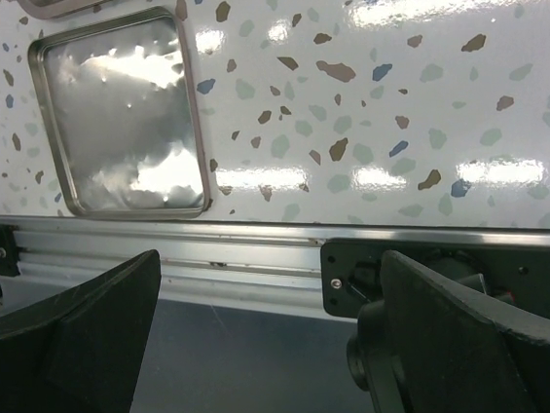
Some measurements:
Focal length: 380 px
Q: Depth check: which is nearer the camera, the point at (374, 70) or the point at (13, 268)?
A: The point at (374, 70).
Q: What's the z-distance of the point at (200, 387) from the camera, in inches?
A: 17.1 in.
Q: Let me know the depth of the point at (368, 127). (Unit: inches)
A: 11.6 in.
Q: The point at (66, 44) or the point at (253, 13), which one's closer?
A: The point at (253, 13).
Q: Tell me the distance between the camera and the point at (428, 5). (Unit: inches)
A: 10.2 in.
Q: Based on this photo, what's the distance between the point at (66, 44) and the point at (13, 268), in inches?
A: 11.9 in.
